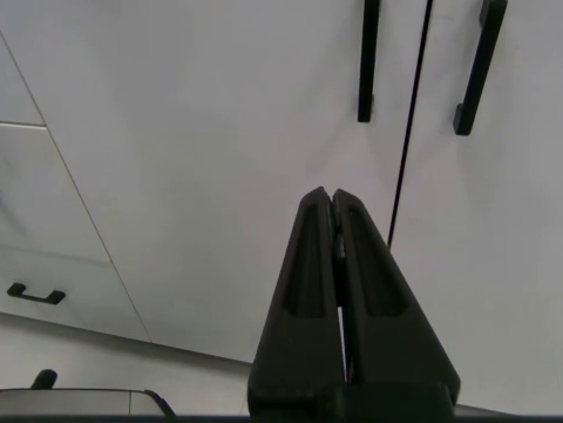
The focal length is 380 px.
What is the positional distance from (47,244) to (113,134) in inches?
10.91

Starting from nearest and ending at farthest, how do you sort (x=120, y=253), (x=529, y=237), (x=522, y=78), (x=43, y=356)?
(x=522, y=78) < (x=529, y=237) < (x=120, y=253) < (x=43, y=356)

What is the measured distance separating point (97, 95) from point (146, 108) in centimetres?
4.9

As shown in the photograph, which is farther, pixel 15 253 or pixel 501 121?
pixel 15 253

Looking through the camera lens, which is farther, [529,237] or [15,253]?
[15,253]

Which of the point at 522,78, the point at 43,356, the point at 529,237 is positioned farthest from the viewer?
the point at 43,356

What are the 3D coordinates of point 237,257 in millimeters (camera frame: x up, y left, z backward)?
(-59, 55, -490)

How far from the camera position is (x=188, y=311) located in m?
0.612

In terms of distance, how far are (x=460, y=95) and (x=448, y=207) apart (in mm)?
112

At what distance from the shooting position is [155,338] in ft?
2.309

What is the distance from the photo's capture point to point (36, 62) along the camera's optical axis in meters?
0.369

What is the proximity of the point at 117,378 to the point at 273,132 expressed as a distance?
652mm

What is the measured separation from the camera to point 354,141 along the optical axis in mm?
337

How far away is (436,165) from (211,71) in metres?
0.210

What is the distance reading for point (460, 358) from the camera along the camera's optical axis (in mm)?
506

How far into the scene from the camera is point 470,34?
0.846 ft

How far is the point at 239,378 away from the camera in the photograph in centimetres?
74.1

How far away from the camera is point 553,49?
250 millimetres

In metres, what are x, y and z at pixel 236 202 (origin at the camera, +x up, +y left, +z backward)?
(0.009, 0.049, -0.425)

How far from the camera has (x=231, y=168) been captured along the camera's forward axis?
39.4cm

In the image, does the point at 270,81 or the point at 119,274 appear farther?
the point at 119,274

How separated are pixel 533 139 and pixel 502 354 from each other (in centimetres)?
31.5

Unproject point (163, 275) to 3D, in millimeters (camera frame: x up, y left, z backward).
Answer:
(-92, 167, -560)
